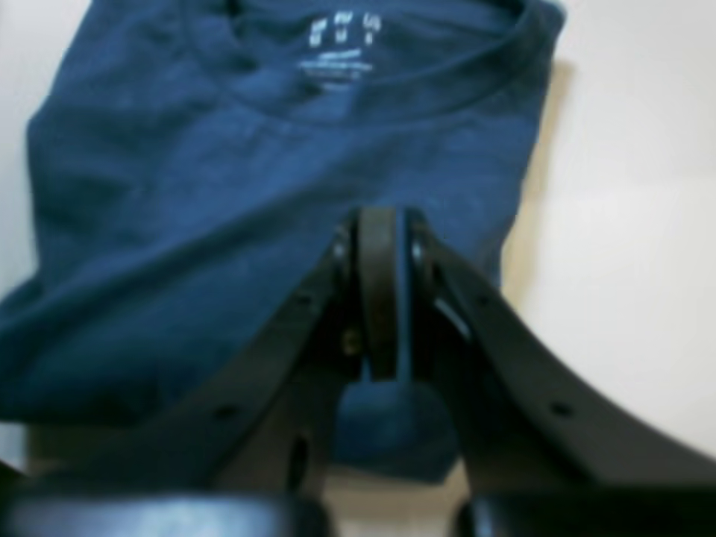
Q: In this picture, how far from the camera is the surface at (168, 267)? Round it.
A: roughly 16 cm
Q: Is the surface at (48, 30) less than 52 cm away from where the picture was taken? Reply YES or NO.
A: YES
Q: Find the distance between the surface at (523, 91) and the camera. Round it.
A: roughly 18 cm
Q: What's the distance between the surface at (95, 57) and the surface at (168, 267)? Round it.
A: roughly 11 cm
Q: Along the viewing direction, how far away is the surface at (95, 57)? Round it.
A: roughly 20 cm
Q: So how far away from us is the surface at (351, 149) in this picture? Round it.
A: roughly 17 cm
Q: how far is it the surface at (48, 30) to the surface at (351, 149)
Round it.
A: roughly 19 cm
